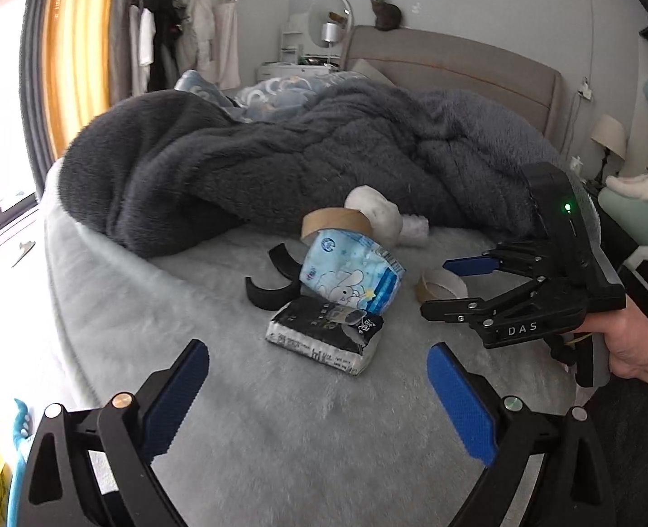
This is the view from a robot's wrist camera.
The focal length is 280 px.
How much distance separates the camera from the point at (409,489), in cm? Roughly 11.7 cm
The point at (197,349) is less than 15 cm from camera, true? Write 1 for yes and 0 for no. 1
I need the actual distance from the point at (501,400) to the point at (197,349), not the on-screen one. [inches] Roughly 4.4 in
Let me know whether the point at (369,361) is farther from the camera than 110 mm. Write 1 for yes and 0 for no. 1
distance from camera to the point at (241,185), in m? Roughly 0.257 m
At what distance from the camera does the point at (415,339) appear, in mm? Roughly 211 mm
